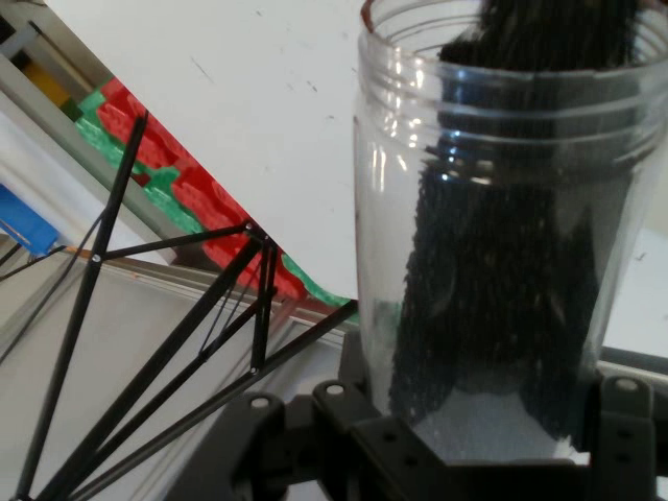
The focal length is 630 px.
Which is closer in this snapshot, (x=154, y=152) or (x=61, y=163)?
(x=154, y=152)

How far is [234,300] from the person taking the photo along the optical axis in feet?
4.214

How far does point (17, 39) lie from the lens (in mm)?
2336

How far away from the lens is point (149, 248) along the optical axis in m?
0.825

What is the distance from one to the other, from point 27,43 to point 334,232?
2.252 metres

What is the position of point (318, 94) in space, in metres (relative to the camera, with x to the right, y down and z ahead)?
(-0.010, -0.104, 0.421)

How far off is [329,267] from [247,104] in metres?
0.246

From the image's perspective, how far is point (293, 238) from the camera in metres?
0.688

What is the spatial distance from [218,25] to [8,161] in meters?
1.214

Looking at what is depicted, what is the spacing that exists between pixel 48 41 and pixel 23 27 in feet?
0.361

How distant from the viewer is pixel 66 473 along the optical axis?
76.7cm

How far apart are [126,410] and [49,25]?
197.2cm

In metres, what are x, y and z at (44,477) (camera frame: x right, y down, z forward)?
(-0.717, 0.562, 1.577)

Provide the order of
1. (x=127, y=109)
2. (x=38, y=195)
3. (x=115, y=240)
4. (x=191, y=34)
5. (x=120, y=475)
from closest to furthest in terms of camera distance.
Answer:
(x=191, y=34) → (x=120, y=475) → (x=127, y=109) → (x=115, y=240) → (x=38, y=195)

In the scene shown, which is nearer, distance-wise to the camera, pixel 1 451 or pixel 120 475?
pixel 120 475

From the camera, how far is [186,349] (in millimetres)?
1364

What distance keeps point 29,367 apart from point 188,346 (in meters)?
1.201

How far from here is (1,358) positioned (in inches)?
99.42

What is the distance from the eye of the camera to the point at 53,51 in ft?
8.078

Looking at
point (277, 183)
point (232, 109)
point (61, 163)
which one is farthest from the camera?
point (61, 163)

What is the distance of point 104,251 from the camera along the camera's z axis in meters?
0.799

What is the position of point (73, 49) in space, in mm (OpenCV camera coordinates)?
(-975, -755, 2386)
